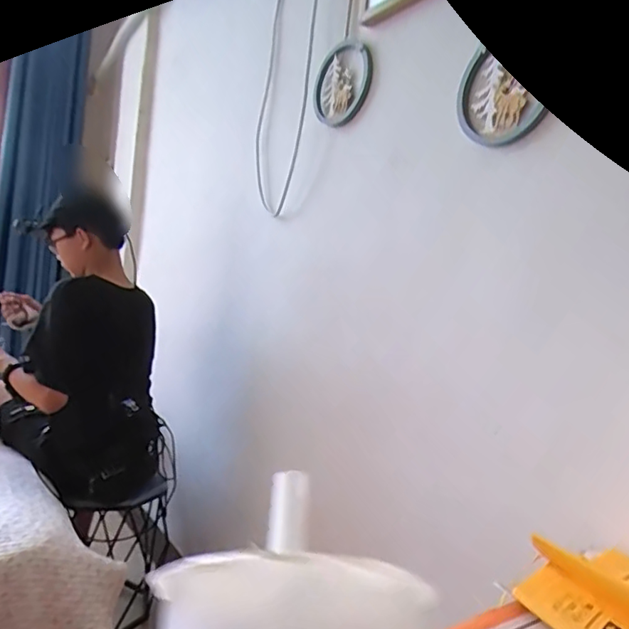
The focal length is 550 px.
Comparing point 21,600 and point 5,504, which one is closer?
point 21,600

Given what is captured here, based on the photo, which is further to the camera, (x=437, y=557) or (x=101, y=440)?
(x=101, y=440)

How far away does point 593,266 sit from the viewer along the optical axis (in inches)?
34.26

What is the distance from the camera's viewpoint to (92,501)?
1512mm

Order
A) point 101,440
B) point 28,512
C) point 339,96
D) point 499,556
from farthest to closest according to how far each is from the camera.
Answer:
1. point 101,440
2. point 339,96
3. point 28,512
4. point 499,556

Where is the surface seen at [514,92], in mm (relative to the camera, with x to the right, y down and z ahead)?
(324, -361, 895)

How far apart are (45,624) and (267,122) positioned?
133.1 cm

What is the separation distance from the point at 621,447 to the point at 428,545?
0.332m

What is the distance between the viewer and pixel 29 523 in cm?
112.8

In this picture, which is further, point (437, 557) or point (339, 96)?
point (339, 96)

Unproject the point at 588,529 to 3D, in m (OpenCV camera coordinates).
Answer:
(0.416, 0.327, 0.839)

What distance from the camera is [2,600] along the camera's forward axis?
1.018m

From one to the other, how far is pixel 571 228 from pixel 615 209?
0.065m

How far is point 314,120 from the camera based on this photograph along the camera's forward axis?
1389 mm

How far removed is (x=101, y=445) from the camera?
1507 mm

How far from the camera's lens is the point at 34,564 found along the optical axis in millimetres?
1061

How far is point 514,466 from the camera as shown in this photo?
86.8cm

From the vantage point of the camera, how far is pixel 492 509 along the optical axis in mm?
861

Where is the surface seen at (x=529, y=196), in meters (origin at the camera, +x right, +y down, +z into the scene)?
(0.348, -0.191, 0.893)

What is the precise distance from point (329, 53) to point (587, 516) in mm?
1109

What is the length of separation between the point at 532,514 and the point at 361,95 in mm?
937

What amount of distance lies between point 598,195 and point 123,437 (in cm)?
126.9

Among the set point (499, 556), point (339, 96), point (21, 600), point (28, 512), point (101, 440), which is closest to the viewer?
point (499, 556)
